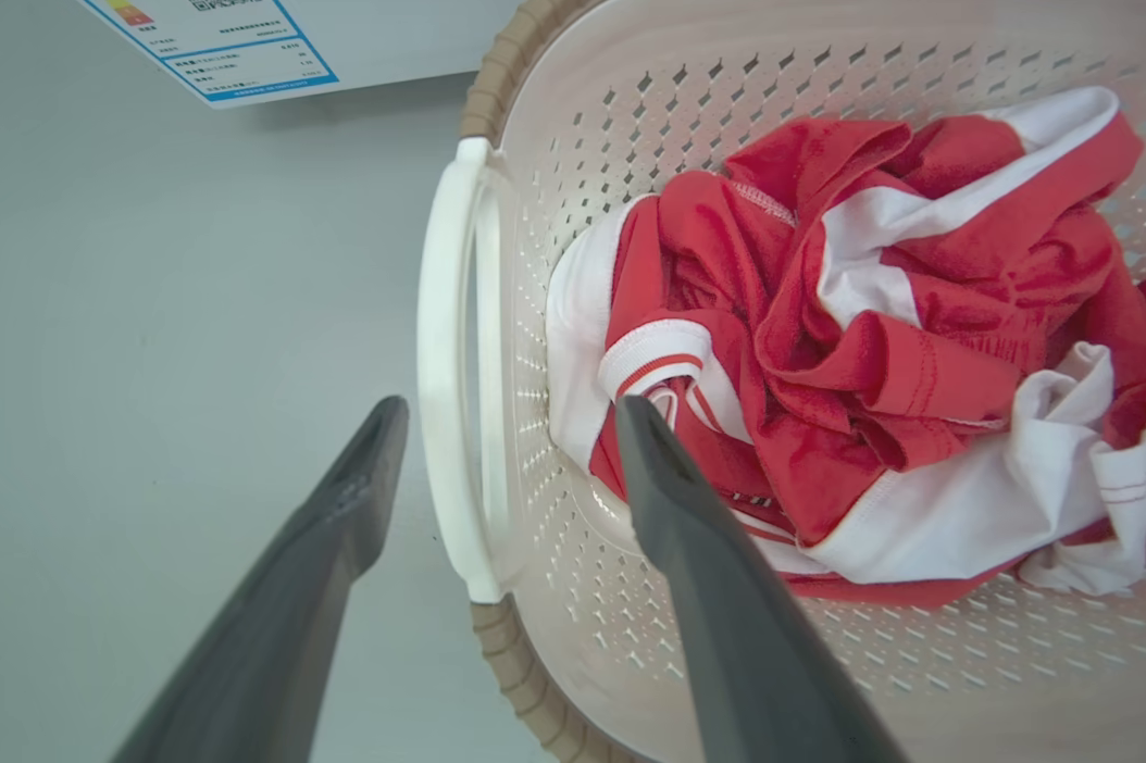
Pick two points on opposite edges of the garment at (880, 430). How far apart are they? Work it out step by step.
Actual size ~ 18.9 cm
Edge pixels: (862, 122), (891, 602)
Apparent size = sqrt((891 - 862)**2 + (602 - 122)**2) = 481 px
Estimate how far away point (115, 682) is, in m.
0.281
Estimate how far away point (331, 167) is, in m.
0.279
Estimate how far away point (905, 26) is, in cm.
16.4
